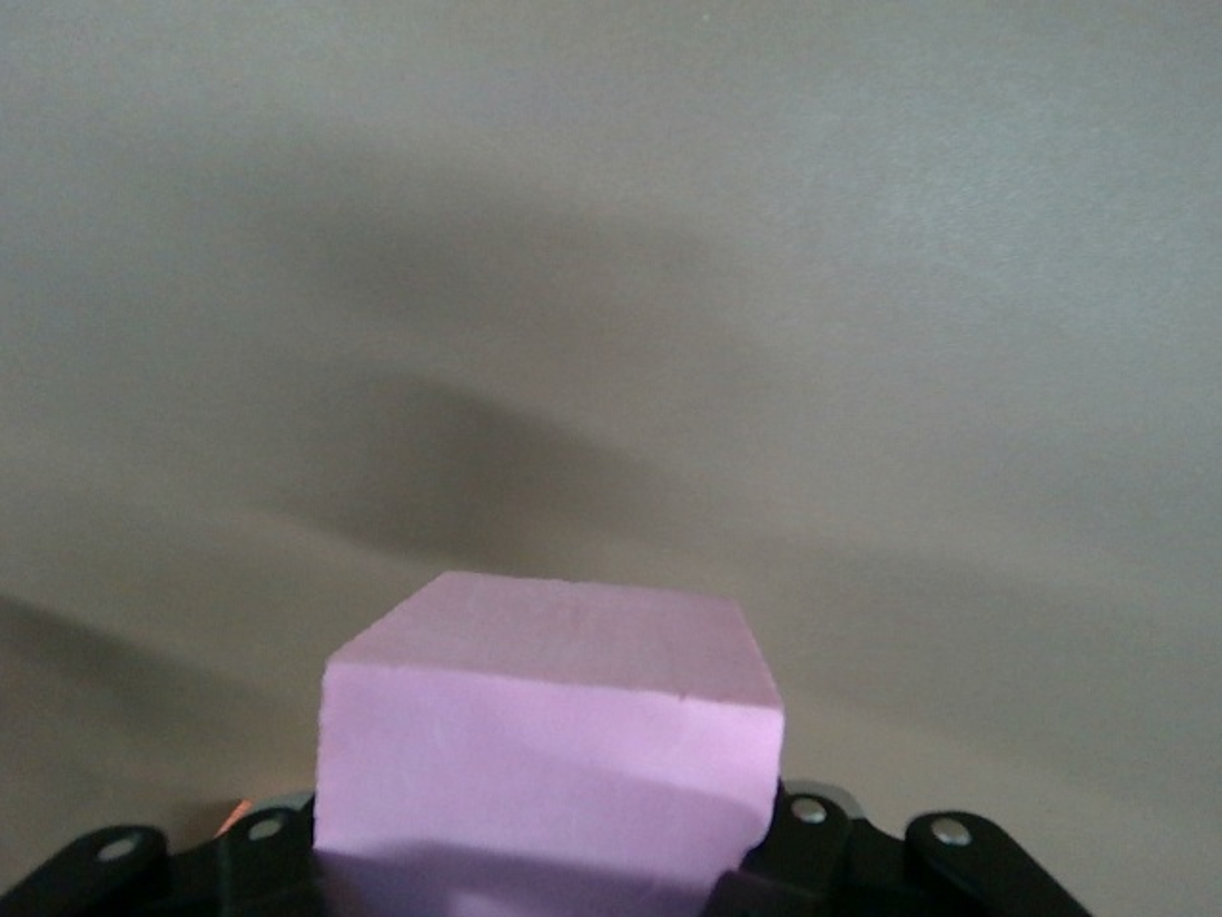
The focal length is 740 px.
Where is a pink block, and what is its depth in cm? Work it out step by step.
Location: (545, 749)
Edges: (319, 745), (779, 745)
Apparent size = 779 − 319 = 460 px
Physical size ≈ 6.5 cm
Depth = focal length × physical size / apparent size = 740 × 6.5 / 460 = 10.5 cm
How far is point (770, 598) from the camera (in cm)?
29.4
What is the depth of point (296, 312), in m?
0.277
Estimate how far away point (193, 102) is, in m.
0.255
